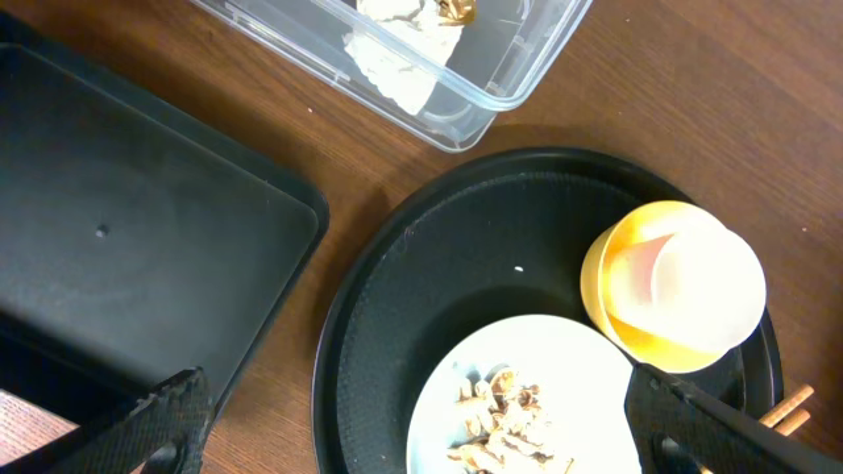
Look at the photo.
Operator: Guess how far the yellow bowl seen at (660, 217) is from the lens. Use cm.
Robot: 30.4 centimetres.
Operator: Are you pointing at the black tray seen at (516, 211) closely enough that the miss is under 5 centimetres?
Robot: No.
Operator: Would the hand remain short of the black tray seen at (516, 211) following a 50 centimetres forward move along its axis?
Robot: No.
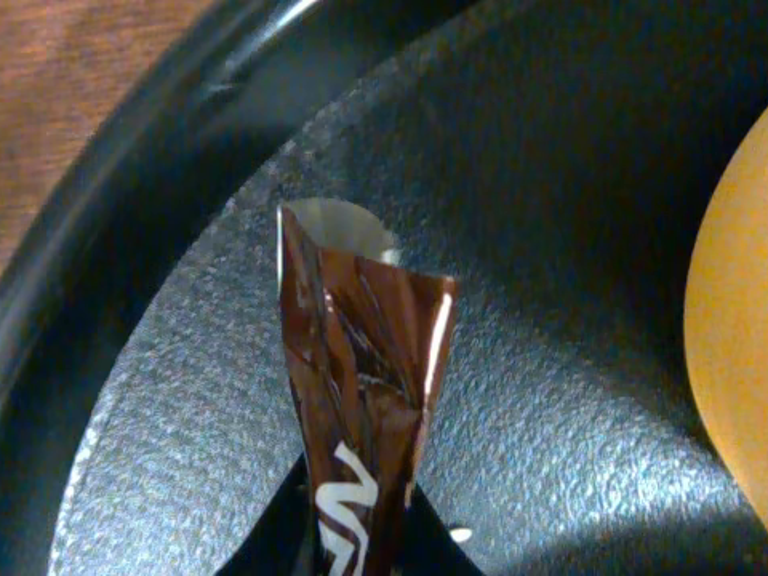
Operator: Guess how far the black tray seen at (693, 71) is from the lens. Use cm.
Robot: 8.3 centimetres.
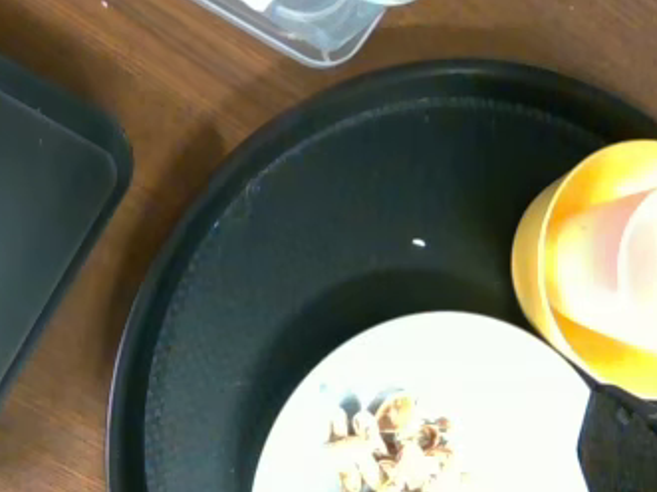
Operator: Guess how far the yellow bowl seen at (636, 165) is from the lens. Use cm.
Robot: 30.2 centimetres.
